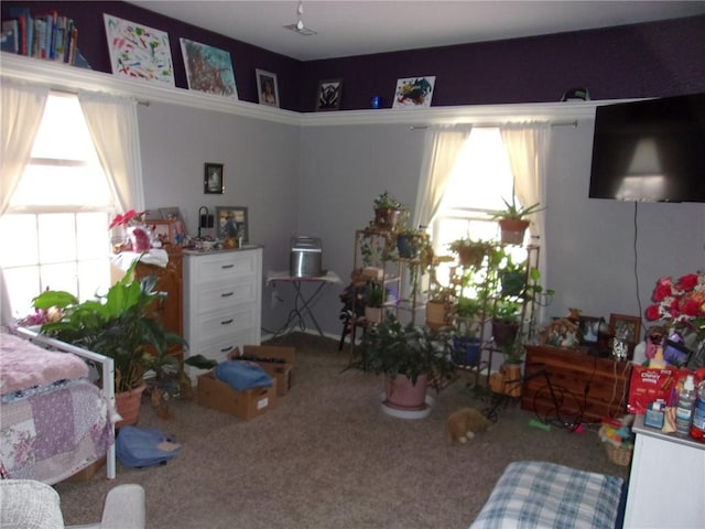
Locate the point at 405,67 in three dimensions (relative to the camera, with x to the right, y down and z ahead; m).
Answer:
(0.46, -1.67, 4.64)

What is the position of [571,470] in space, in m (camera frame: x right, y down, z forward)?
(0.88, 0.83, 2.20)

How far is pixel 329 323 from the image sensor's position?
5262 millimetres

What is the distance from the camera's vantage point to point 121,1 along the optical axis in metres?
3.63

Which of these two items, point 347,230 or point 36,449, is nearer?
point 36,449

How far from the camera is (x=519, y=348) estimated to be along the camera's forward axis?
387 centimetres

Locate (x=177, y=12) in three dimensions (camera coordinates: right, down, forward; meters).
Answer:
(-1.23, -1.77, 3.83)

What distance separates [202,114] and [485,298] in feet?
8.38

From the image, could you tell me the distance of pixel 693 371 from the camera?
164cm

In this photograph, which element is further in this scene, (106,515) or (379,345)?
(379,345)

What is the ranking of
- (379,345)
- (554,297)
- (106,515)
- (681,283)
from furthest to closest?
(554,297), (379,345), (681,283), (106,515)

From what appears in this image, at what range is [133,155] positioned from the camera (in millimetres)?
3723

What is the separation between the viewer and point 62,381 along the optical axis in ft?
7.89

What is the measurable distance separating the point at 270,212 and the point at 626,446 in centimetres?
338

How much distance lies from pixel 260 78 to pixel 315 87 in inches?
24.2

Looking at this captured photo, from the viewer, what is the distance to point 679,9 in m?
3.41

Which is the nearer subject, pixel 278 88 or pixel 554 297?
pixel 554 297

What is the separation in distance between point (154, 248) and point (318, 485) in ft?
6.13

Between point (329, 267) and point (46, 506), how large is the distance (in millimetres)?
4253

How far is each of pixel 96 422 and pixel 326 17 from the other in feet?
9.60

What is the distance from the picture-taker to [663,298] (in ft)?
6.53

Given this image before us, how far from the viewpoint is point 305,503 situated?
253 centimetres

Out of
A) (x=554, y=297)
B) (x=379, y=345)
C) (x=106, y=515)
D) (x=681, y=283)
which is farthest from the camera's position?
(x=554, y=297)
